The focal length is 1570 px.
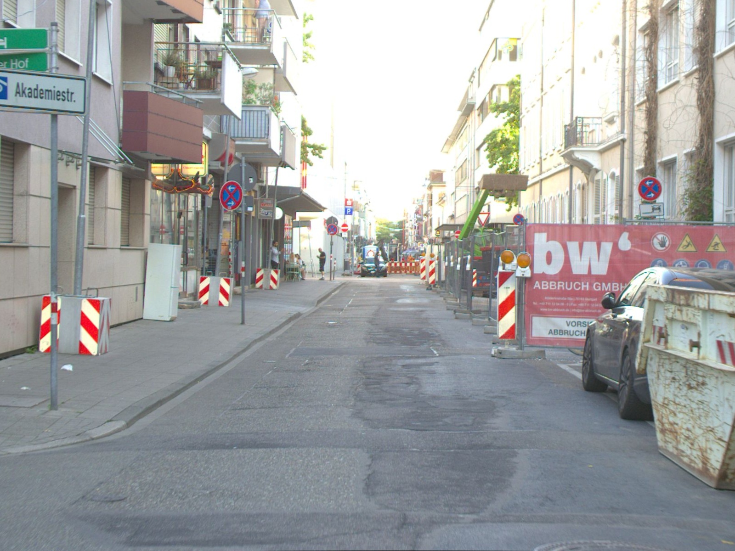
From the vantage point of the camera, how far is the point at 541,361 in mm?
22093

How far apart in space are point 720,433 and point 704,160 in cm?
2719

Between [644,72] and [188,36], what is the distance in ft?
48.3

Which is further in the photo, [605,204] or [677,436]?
[605,204]

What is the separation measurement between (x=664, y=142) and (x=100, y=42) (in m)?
19.9

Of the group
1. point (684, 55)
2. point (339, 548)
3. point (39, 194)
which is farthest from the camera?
point (684, 55)

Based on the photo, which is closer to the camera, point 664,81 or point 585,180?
point 664,81

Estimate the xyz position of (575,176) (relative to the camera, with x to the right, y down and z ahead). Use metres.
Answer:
(8.22, -3.90, 62.05)

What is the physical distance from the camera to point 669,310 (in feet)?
39.1

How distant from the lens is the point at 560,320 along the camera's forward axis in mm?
22887

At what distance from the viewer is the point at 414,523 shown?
8603 mm

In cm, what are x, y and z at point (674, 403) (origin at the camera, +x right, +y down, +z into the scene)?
(229, 95, 1175)

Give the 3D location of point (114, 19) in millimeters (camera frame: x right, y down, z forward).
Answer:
(-4295, -4316, 26733)

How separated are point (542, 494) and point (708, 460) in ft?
4.92

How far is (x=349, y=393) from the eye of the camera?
16717 mm

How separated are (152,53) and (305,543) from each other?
78.8 feet

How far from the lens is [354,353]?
23.7 meters

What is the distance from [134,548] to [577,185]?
54.5m

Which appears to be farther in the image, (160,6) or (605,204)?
(605,204)

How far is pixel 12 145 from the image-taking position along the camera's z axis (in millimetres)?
19218

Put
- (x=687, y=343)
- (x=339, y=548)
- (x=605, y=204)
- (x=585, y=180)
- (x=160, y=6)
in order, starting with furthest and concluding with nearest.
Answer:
1. (x=585, y=180)
2. (x=605, y=204)
3. (x=160, y=6)
4. (x=687, y=343)
5. (x=339, y=548)

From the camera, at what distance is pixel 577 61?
61593 millimetres

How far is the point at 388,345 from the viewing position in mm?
25699
